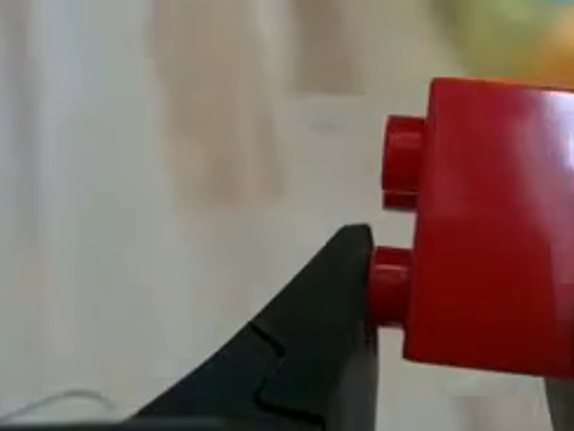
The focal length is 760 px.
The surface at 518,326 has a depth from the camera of 3.1 in.
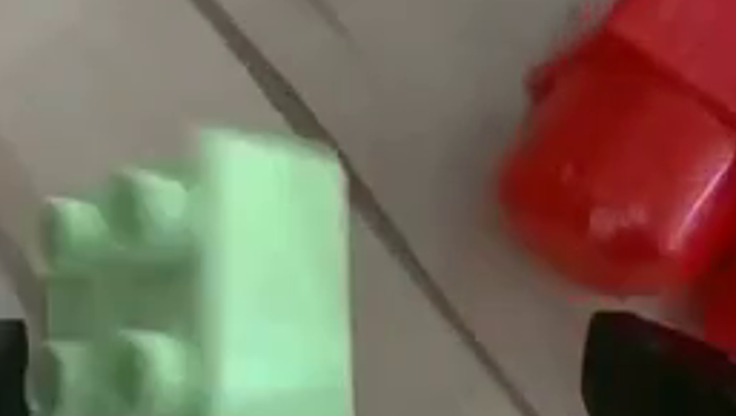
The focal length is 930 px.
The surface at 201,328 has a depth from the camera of 3.6 in.
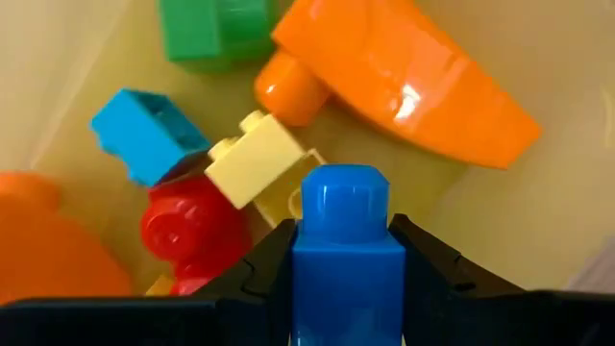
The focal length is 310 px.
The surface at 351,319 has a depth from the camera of 3.2 in.
